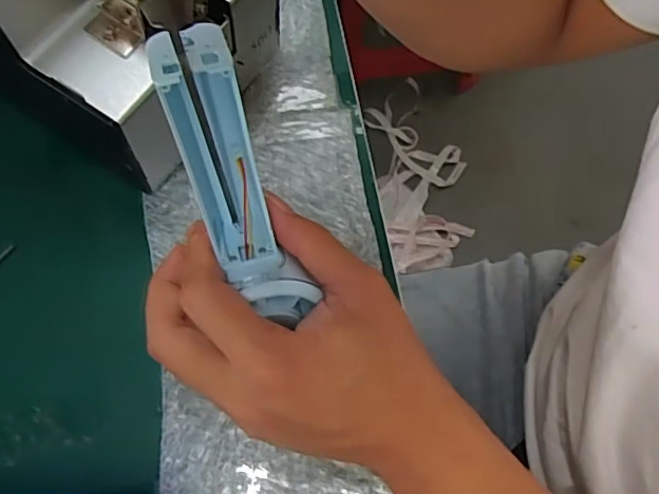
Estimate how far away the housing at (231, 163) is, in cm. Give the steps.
Opposite edges: (177, 32), (290, 328)
Real size: about 12.5 cm
Apparent size = sqrt((290 - 177)^2 + (328 - 32)^2) = 317 px
Focal length: about 590 px
Depth = focal length * real size / apparent size = 590 * 12.5 / 317 = 23.3 cm
